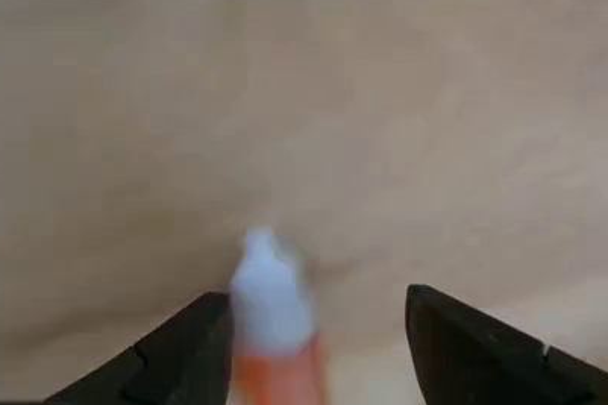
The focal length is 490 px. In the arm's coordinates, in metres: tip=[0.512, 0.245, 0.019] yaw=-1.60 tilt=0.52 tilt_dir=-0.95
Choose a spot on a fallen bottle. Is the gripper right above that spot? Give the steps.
Fallen bottle: pixel (275, 342)
Going straight down, the gripper lands at: (299, 294)
Gap right in the picture: about -0.007 m
Gap up in the picture: about -0.011 m
Picture right, in the arm's axes = (cos(yaw), sin(yaw)) = (cos(-1.60), sin(-1.60)) = (-0.029, -1.000)
Picture up, in the arm's axes = (-sin(yaw), cos(yaw)) = (1.000, -0.029)
Move = gap right * picture right + gap up * picture up = -0.007 * (-0.029, -1.000) + (-0.011) * (1.000, -0.029) = (-0.011, 0.007) m
Goal = tip + move = (0.512, 0.245) + (-0.011, 0.007) = (0.501, 0.252) m
Distance to move = sqrt((-0.011)^2 + 0.007^2) = 0.013 m
Lined up (within 0.02 m)? 0.013 < 0.02, so yes
